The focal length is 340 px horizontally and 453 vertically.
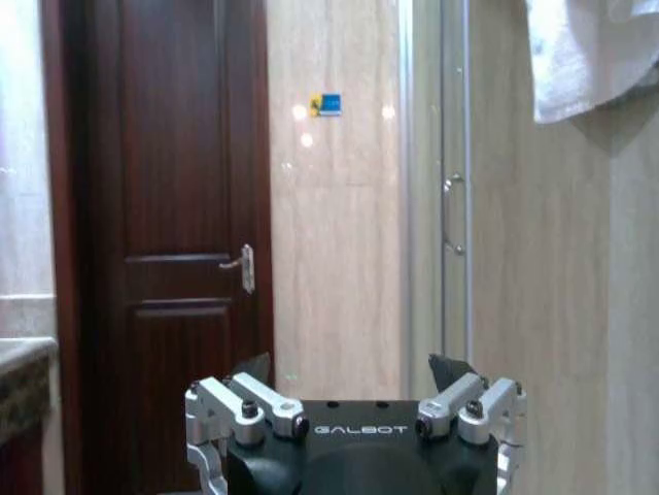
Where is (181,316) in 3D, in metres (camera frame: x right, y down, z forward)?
(-0.650, 0.206, 1.434)

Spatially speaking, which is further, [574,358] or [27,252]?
[574,358]

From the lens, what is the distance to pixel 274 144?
4.387 feet

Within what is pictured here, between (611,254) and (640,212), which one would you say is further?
(611,254)

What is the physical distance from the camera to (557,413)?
4.732ft

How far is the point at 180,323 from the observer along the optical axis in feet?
4.706

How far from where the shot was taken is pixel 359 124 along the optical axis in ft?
4.445

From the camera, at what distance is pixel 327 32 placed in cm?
134.0

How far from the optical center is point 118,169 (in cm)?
140.1

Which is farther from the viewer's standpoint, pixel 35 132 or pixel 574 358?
pixel 574 358

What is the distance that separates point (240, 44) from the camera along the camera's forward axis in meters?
1.411

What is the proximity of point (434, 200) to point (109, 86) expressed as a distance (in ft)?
4.476

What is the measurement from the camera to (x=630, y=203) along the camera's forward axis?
1.327m

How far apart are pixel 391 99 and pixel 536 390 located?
1106mm

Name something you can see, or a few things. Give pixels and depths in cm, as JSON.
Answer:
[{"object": "white towel", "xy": [587, 51], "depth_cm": 59.4}]

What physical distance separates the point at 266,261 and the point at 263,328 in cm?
20.0

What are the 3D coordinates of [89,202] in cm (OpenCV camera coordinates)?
(-100.6, -15.0, 137.5)

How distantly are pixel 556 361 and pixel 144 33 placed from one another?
202.1 cm
